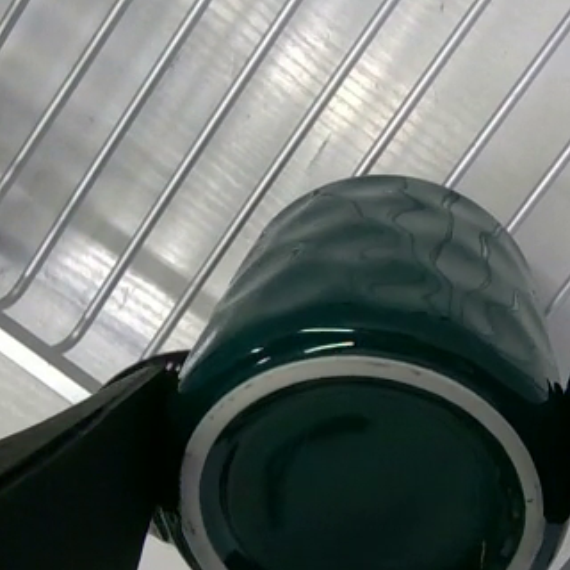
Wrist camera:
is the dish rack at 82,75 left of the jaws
yes
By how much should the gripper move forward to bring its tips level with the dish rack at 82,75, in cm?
14.9 centimeters
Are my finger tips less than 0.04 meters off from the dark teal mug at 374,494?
yes
